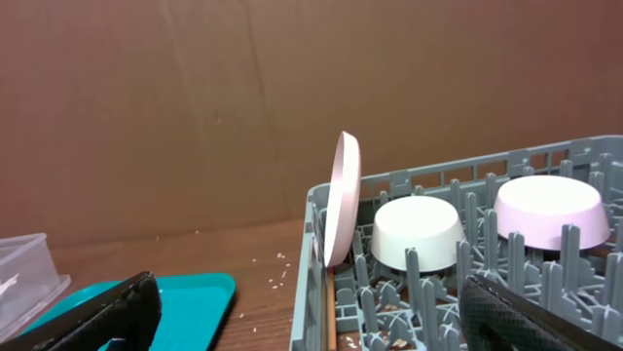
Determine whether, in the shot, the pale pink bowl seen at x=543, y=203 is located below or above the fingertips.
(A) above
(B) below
(A)
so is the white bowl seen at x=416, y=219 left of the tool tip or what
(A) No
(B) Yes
(A)
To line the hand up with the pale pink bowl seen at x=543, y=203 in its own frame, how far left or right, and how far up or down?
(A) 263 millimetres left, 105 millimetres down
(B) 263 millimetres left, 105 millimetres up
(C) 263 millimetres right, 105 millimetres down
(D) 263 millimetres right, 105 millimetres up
(C)
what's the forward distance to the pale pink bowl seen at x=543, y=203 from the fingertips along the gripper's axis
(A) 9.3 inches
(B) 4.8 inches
(A)
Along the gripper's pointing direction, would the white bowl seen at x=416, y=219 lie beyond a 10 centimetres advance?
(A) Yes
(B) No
(A)
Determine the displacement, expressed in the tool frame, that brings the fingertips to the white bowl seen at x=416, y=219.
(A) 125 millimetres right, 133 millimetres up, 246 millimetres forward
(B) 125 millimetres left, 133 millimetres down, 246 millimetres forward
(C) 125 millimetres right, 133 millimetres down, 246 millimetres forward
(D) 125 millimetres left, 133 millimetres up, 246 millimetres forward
(C)
